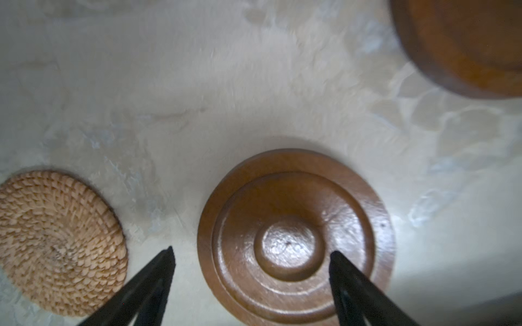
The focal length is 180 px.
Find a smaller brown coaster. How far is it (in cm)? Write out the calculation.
Pixel: (291, 208)
Edge pixels: (197, 237), (394, 237)
Span in the image = 394 - 197 = 197 px
Actual span ~ 11.4 cm
Distance = focal length * actual span / span in the image = 180 * 11.4 / 197 = 10.4 cm
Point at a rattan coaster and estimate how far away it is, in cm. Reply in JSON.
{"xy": [64, 250], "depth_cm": 13.0}
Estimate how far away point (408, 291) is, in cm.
11.1
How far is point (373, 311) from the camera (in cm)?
6.1
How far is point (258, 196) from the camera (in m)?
0.101
